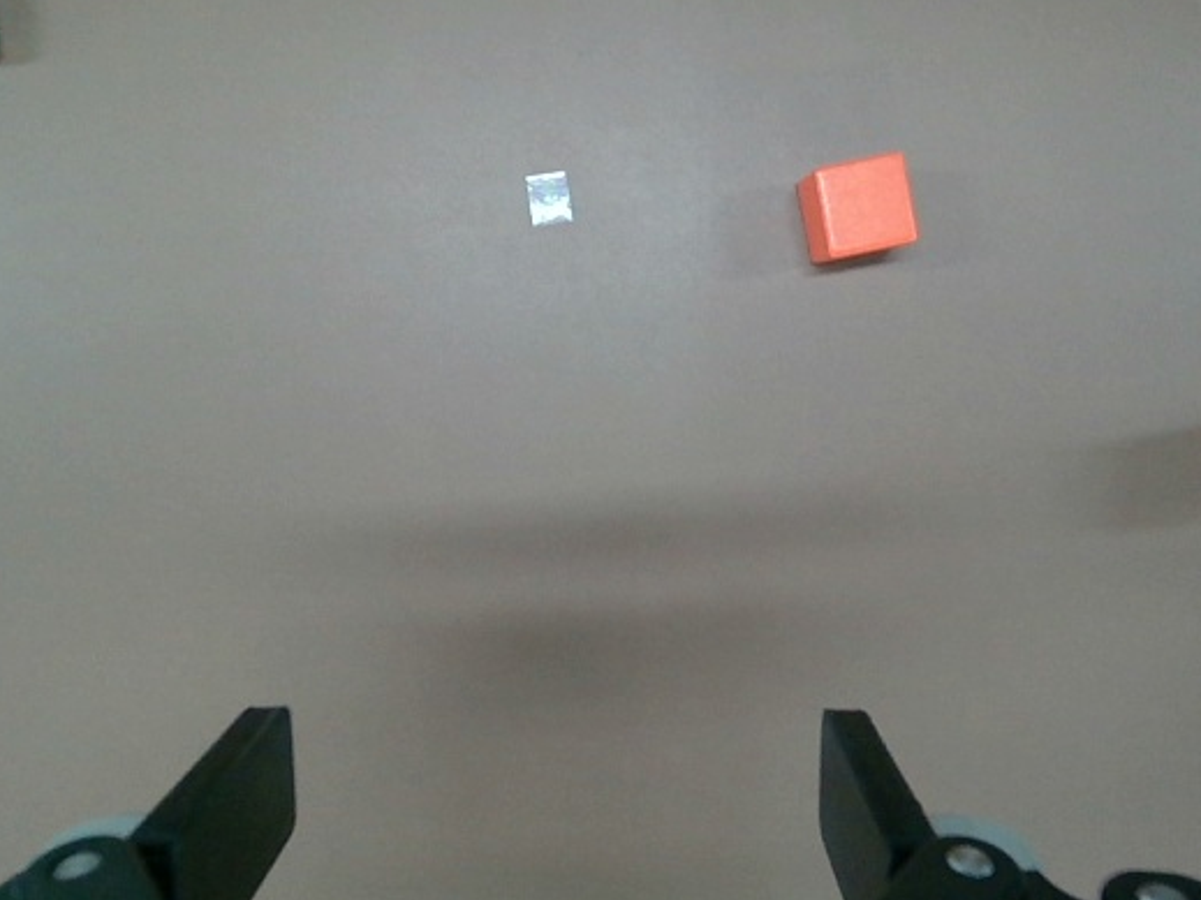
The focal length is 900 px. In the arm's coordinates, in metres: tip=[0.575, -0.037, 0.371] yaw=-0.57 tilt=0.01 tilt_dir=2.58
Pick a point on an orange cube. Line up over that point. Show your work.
Orange cube: pixel (857, 202)
Going straight down, the gripper lands at: (605, 440)
Gap right in the image ≈ 0.140 m
Gap up in the image ≈ 0.134 m
Image right, in the arm's axes = (cos(yaw), sin(yaw)) = (cos(-0.57), sin(-0.57)) = (0.842, -0.540)
Image up, in the arm's axes = (-sin(yaw), cos(yaw)) = (0.540, 0.842)
Move = gap right · image right + gap up · image up = 0.140 · (0.842, -0.540) + 0.134 · (0.540, 0.842) = (0.190, 0.037) m
Target = tip + move = (0.575, -0.037) + (0.190, 0.037) = (0.765, 0.000) m
Distance to move = √(0.190² + 0.037²) = 0.194 m
Lined up to begin with (within 0.02 m)? 0.194 ≥ 0.02, so no
